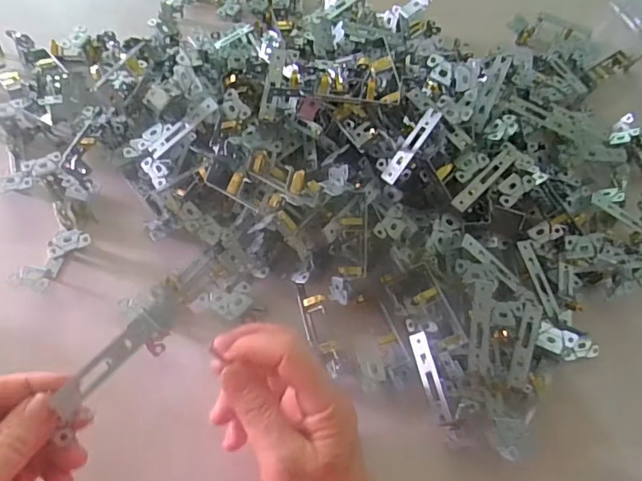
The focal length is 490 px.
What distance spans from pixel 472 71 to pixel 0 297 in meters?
0.418

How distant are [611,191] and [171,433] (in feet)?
1.482

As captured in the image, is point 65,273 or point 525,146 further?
point 525,146

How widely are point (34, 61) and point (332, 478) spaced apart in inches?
19.24

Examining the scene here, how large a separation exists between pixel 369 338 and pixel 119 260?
0.223 metres

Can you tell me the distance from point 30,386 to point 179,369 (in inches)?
4.36

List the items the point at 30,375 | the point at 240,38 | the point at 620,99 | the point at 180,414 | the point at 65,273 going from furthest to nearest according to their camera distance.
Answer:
the point at 620,99 > the point at 240,38 > the point at 65,273 > the point at 180,414 > the point at 30,375

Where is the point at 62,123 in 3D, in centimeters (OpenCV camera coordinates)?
(-24.7, -11.2, 47.3)

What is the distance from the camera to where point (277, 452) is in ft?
0.909

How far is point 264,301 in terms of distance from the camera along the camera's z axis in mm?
412

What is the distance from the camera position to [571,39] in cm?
60.2

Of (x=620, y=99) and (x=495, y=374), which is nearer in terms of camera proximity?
(x=495, y=374)

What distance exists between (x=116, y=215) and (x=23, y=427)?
21.6 cm

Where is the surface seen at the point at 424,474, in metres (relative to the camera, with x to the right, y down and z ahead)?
(0.077, 0.174, 0.368)

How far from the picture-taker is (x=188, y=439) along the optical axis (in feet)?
1.181

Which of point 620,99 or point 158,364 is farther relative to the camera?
point 620,99

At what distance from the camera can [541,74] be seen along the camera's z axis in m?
0.550

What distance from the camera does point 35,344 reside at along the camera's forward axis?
374 millimetres

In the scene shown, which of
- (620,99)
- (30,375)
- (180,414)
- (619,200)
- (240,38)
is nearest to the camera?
(30,375)

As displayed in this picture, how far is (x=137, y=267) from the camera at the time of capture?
0.422 metres

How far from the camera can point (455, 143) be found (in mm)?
408

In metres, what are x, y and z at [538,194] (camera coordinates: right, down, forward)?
(0.203, -0.042, 0.460)

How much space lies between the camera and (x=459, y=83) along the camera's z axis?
0.395 m
